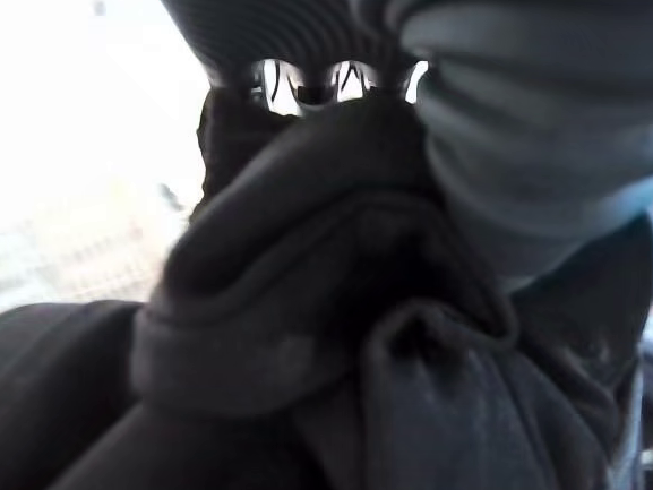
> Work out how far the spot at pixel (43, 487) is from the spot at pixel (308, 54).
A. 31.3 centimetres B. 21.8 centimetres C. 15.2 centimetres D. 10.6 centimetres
D
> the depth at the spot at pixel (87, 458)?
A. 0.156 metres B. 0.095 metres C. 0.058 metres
C
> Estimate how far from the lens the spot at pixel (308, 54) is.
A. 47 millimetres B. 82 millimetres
B
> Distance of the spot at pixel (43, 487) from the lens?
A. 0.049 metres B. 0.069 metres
B
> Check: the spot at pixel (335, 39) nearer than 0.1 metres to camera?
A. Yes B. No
A
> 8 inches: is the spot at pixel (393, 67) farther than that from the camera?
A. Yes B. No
B
